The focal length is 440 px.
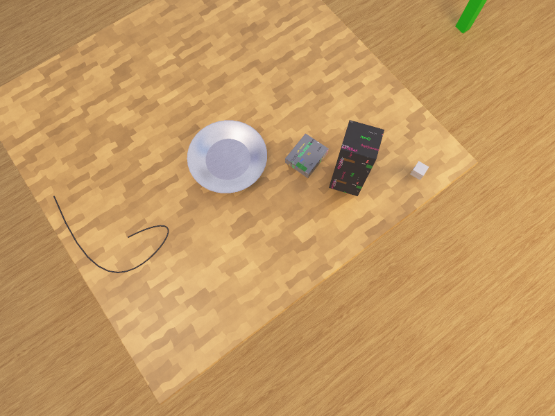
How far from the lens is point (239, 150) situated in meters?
1.140

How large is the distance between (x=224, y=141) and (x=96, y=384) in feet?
4.312

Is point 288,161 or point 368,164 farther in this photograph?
point 288,161

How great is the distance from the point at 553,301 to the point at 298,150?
5.076 feet

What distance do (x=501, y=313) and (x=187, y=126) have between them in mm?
1603

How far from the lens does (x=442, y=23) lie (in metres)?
2.417

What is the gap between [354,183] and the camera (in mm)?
1033

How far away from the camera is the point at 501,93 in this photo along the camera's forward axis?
89.69 inches

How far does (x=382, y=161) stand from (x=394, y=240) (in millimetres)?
983

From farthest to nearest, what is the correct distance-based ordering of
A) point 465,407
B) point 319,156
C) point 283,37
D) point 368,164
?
point 465,407 > point 283,37 > point 319,156 > point 368,164

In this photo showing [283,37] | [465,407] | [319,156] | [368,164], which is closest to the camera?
[368,164]

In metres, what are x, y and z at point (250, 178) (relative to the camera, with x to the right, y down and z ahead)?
(-0.069, -0.074, 1.103)

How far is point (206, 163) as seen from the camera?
1129 mm

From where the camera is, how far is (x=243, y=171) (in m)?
1.121

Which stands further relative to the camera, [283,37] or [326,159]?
[283,37]

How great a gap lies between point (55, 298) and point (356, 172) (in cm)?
160.4

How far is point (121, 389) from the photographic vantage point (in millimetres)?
1842

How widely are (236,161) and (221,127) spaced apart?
10.2 cm

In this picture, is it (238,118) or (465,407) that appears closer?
(238,118)

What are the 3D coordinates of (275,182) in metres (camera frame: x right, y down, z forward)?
(-0.006, -0.066, 1.116)

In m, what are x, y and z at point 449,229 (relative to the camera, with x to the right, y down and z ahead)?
(0.806, 0.103, 2.052)

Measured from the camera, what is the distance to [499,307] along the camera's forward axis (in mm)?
1941

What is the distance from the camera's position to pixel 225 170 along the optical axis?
3.681 feet
